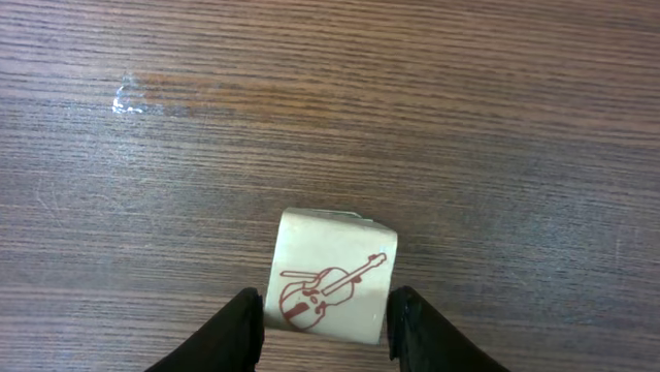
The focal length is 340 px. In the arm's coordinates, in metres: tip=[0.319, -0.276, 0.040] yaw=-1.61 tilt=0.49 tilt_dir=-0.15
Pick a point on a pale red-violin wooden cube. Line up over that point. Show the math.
Pale red-violin wooden cube: pixel (330, 278)
Going straight down, the gripper lands at: (327, 305)
Gap right in the picture ≈ 0.001 m
Gap up in the picture ≈ 0.009 m
Picture right, in the arm's axes = (cos(yaw), sin(yaw)) = (cos(-1.61), sin(-1.61)) = (-0.039, -0.999)
Picture up, in the arm's axes = (-sin(yaw), cos(yaw)) = (0.999, -0.039)
Move = gap right × picture right + gap up × picture up = 0.001 × (-0.039, -0.999) + 0.009 × (0.999, -0.039) = (0.009, -0.001) m
Goal = tip + move = (0.319, -0.276) + (0.009, -0.001) = (0.328, -0.277) m
Length of the move = √(0.009² + (-0.001)²) = 0.009 m
Lined up before moving (within 0.02 m)? 0.009 < 0.02, so yes
